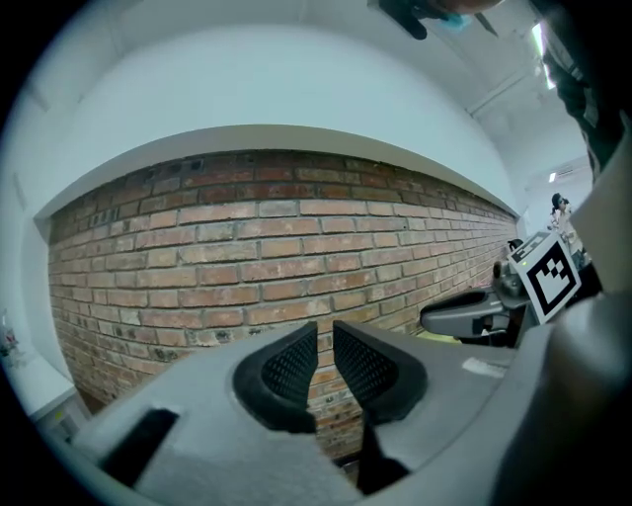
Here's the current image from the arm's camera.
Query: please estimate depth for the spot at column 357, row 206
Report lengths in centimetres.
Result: 48.7 cm
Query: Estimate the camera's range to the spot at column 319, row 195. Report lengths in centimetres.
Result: 45.3 cm
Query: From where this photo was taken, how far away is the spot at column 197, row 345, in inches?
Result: 12.2 in
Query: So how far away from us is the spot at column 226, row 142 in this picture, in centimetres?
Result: 30.8 cm
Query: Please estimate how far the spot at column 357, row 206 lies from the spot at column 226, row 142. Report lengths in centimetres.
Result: 44.0 cm
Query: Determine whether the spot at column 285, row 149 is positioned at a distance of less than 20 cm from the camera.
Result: No
